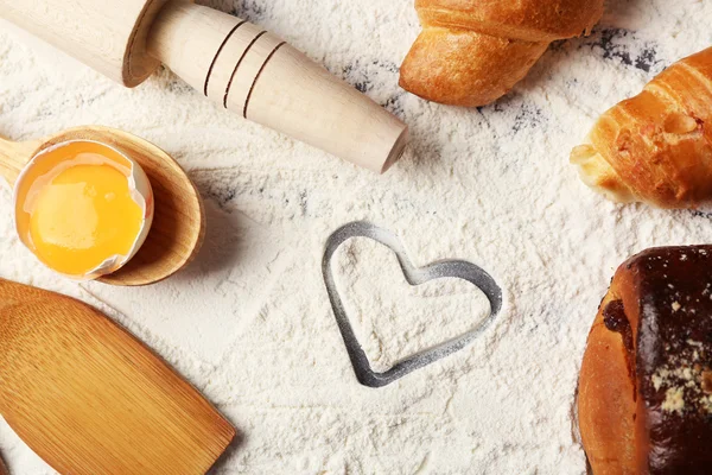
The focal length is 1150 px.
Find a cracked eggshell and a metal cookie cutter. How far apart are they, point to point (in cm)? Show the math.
Cracked eggshell: pixel (62, 164), depth ≈ 36.5 cm
Metal cookie cutter: pixel (412, 279), depth ≈ 38.5 cm
Difference in the image plane ≈ 11.8 cm
Depth difference = 38.5 - 36.5 = 2.0 cm
Total distance = √(difference in the image plane² + depth difference²) = √(11.8² + 2.0²) = 12.0 cm
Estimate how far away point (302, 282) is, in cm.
38.5
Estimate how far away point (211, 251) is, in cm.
38.7
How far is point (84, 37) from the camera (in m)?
0.36
